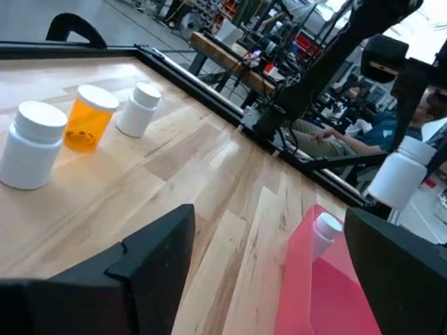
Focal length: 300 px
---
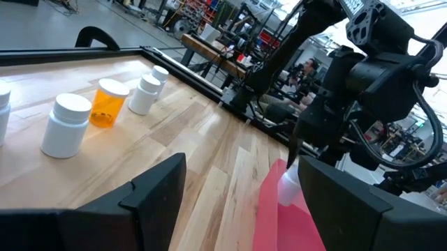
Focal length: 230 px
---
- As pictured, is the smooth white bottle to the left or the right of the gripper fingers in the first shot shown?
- Right
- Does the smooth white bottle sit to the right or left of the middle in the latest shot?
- Left
